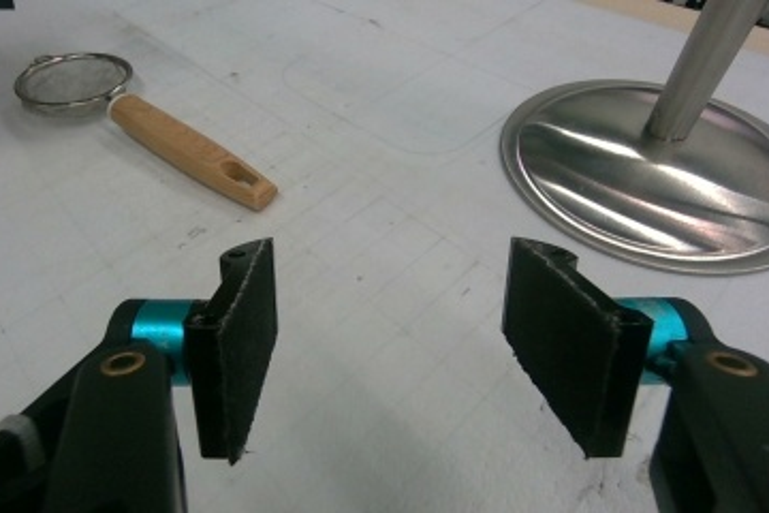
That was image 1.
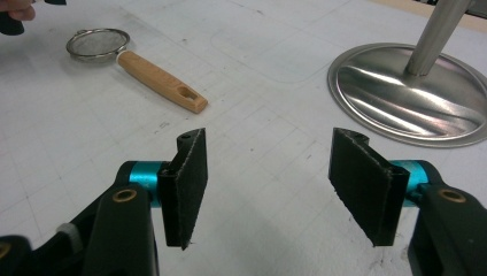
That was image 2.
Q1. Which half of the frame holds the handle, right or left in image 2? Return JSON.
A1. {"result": "left"}

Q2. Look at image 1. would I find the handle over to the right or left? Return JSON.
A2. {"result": "left"}

